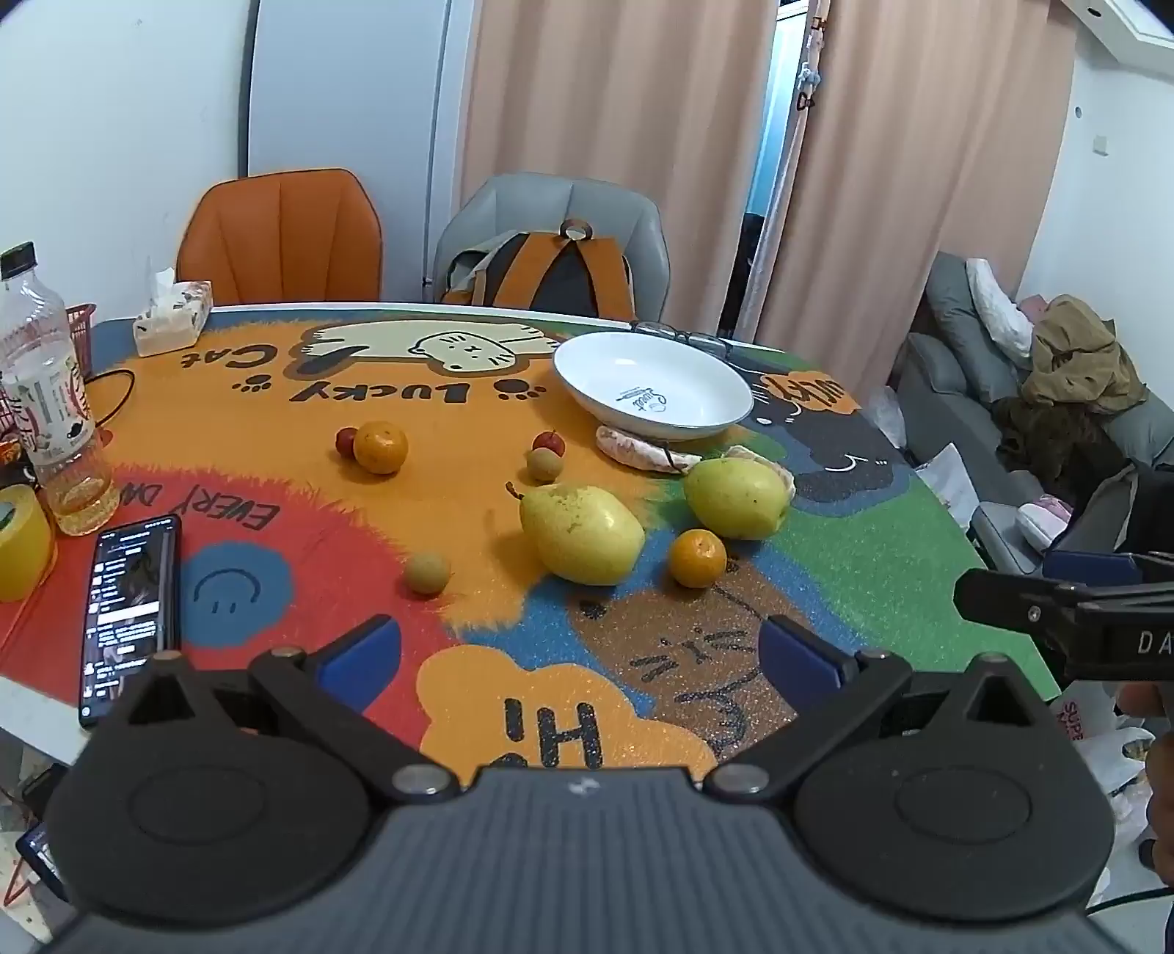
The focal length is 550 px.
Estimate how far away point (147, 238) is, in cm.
71.3
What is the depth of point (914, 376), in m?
1.937
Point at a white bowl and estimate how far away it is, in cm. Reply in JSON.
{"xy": [650, 385], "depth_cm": 58.7}
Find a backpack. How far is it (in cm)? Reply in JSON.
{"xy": [564, 273], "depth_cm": 95.0}
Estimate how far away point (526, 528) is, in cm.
34.2
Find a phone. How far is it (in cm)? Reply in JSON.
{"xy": [132, 607], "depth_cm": 24.8}
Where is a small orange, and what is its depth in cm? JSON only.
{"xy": [695, 555], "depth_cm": 34.9}
